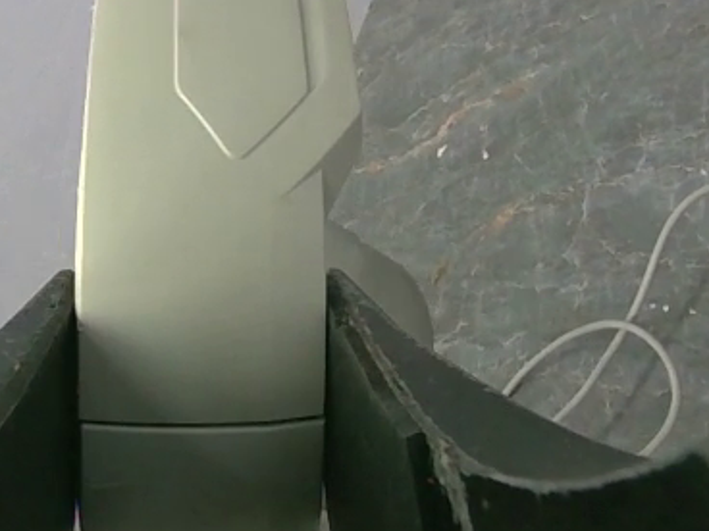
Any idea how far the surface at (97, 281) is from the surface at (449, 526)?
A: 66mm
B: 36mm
A: 66mm
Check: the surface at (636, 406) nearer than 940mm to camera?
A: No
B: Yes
B: Yes
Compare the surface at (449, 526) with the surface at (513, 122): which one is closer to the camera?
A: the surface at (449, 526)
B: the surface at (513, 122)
A: the surface at (449, 526)
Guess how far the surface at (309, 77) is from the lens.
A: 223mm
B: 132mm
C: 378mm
B: 132mm
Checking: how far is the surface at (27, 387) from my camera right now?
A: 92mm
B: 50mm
A: 92mm
